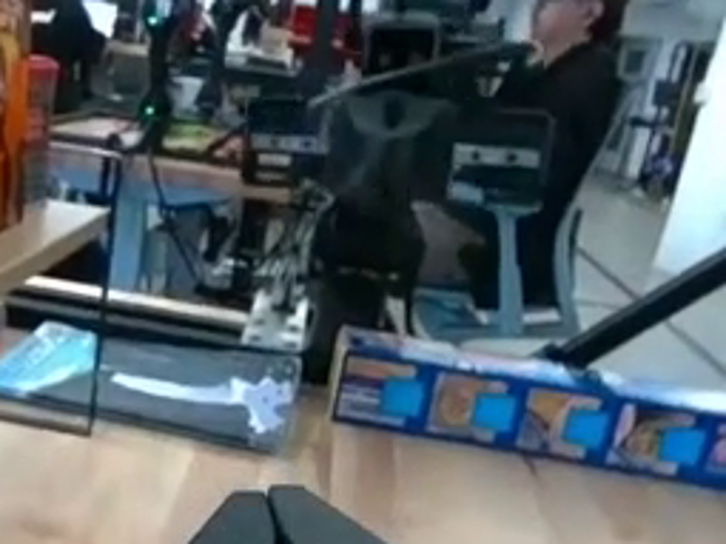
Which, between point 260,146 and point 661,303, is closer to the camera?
point 260,146

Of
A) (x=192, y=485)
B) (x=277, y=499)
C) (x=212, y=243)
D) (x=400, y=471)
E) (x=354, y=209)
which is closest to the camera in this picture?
(x=277, y=499)

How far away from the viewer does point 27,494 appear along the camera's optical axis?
482mm

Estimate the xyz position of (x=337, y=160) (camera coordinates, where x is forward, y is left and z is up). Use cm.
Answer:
(58.1, 1.8, 6.7)

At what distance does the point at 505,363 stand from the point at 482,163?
0.598 ft

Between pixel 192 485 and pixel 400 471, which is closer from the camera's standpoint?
pixel 192 485

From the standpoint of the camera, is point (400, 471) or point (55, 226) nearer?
point (55, 226)

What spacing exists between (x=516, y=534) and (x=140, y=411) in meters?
0.256

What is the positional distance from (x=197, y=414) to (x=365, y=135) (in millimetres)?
222

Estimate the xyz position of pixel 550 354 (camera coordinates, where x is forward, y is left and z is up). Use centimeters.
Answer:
(76.7, -14.4, -6.7)

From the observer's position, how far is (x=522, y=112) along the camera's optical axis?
1.940 ft

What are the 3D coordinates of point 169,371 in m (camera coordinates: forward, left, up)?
(0.702, 0.150, -0.077)

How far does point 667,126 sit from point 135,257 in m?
3.172

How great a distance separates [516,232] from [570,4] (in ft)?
2.086

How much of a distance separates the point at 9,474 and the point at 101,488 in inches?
2.12

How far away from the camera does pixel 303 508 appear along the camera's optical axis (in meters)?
0.096

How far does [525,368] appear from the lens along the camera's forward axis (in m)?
0.705

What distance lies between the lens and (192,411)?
634mm

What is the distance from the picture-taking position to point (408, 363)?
68.5 cm

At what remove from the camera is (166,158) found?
2424 mm

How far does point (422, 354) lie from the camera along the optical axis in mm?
691

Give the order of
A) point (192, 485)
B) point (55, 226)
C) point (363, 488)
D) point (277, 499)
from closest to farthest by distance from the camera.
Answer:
point (277, 499) < point (55, 226) < point (192, 485) < point (363, 488)

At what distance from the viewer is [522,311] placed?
2.836m
